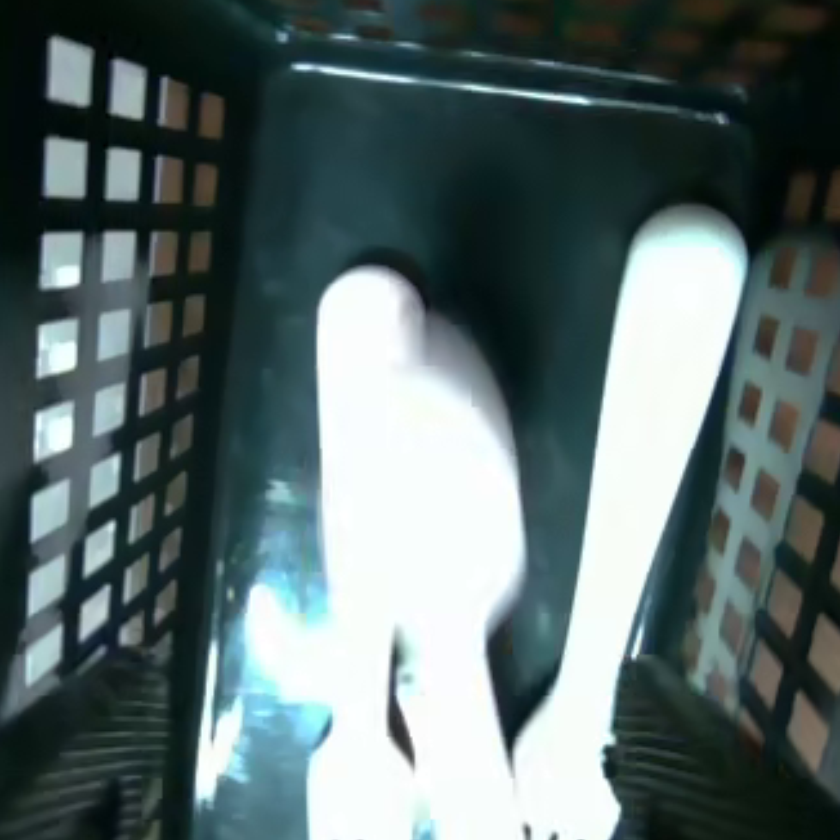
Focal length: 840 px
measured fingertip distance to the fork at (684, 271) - 9.8 cm
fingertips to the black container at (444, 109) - Right: 1.2 cm, up: 5.7 cm, forward: 10.2 cm
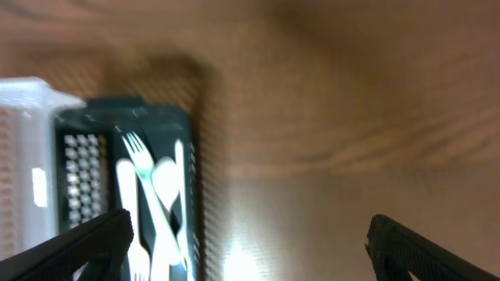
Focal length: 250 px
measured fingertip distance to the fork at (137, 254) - 27.5 cm
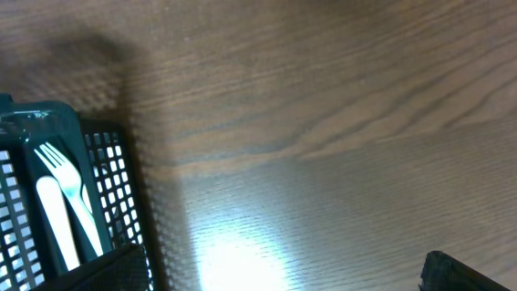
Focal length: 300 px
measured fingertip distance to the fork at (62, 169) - 28.7 cm
